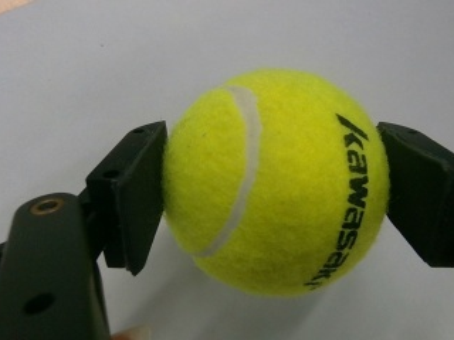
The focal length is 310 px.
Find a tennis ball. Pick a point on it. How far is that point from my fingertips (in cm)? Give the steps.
Where the fingertips would meet: pixel (264, 156), depth ≈ 10.8 cm
Tennis ball: pixel (277, 170), depth ≈ 7.6 cm
Ahead = object depth − fingertip depth = 7.6 − 10.8 = -3.2 cm
Right of the fingertips ≈ 0.2 cm
Down from the fingertips ≈ 0.5 cm
Straight-line distance = √(ahead² + right² + down²) = √((-3.2)² + 0.2² + 0.5²) = 3.2 cm
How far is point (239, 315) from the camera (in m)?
0.124
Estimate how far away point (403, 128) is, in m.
0.104
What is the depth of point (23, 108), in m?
0.149
